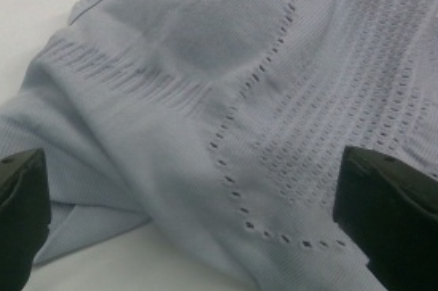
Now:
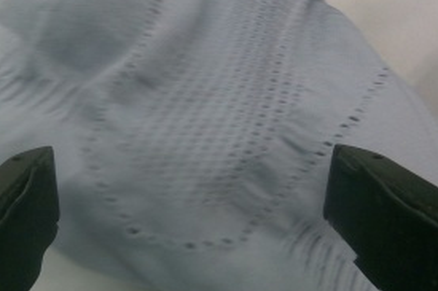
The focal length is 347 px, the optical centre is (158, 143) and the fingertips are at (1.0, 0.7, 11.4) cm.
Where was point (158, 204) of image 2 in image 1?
[279, 201]
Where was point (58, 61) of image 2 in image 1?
[182, 58]
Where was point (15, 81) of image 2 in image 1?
[136, 75]
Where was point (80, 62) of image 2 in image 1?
[205, 61]
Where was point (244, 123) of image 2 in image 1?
[366, 131]
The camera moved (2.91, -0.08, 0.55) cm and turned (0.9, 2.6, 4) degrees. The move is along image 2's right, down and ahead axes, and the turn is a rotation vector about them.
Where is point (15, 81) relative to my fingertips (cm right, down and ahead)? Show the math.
In image 1: (136, 75)
Lens distortion: small
Corrected for the turn = (136, 75) rotated by (-0.9, -2.6, -4) degrees = (116, 83)
Parallax in x = 116 - 15 = 101 px
Pixels from centre = 116 - 158 = -42 px
Depth = (focal length × move right - pixels from centre × move ahead) / parallax = (347 × 2.91 - (-42) × 0.55) / 101 = (1009.77 - (-23.1)) / 101 = 1032.87 / 101 = 10.2 cm
Right of the camera = (x - centre x) × depth / focal length = (15 - 158) × 10.2 / 347 = -4.2 cm
Down from the camera = (y - centre y) × depth / focal length = (81 - 143) × 10.2 / 347 = -1.8 cm
Offset = (right, down, depth) - fingertips = (-4.2, -1.8, 10.2) - (1.0, 0.7, 11.4) = (-5.2, -2.5, -1.2) cm
Would closing now pinch that exact spot? no
